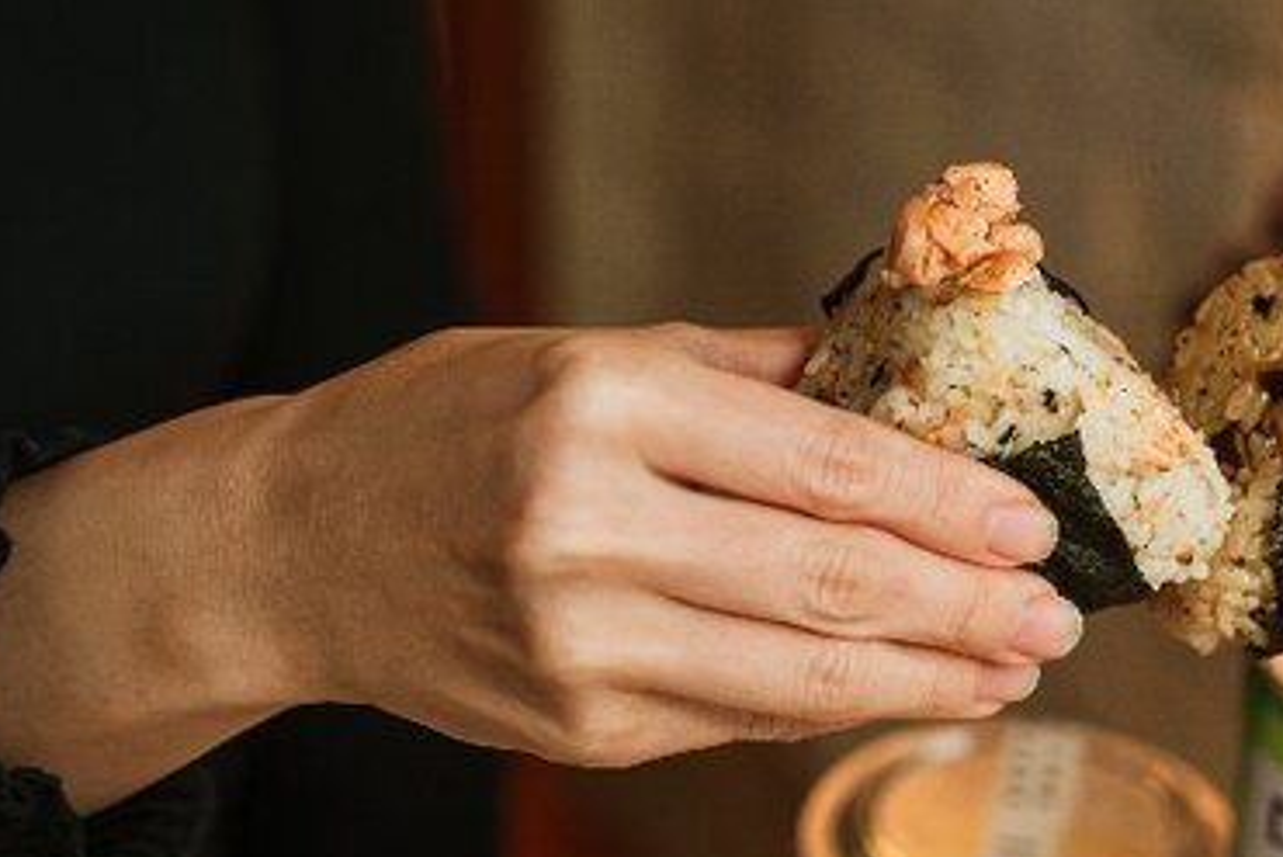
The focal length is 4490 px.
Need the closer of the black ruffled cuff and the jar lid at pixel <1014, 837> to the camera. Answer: the black ruffled cuff
